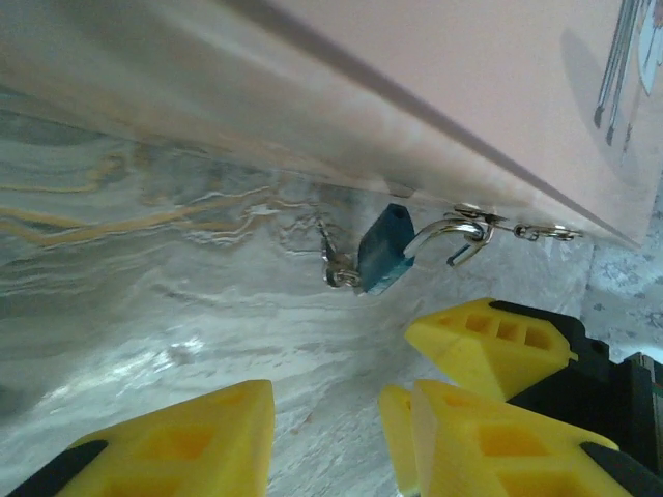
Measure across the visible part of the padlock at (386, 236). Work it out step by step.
Actual size ≈ 3.0 cm
Edges: (384, 289), (388, 206)
Apparent size = sqrt((388 - 384)^2 + (289 - 206)^2) = 83 px
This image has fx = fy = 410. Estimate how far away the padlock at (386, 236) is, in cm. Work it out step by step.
Depth = focal length * actual size / apparent size = 410 * 3.0 / 83 = 14.8 cm
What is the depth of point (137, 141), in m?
0.10
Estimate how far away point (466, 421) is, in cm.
6.9
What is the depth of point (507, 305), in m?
0.18
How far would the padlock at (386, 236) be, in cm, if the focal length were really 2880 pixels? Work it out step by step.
Depth = focal length * actual size / apparent size = 2880 * 3.0 / 83 = 104.1 cm
